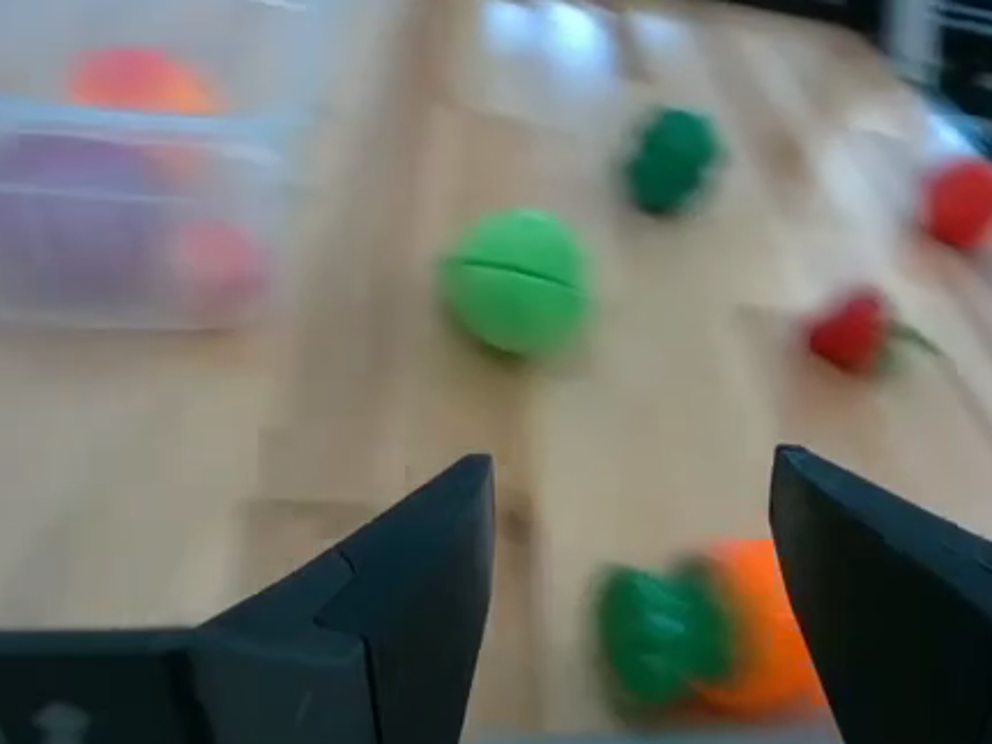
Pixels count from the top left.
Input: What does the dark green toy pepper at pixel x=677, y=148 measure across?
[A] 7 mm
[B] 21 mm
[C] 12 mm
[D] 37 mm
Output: D
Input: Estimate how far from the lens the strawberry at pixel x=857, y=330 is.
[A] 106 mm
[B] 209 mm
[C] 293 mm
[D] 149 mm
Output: C
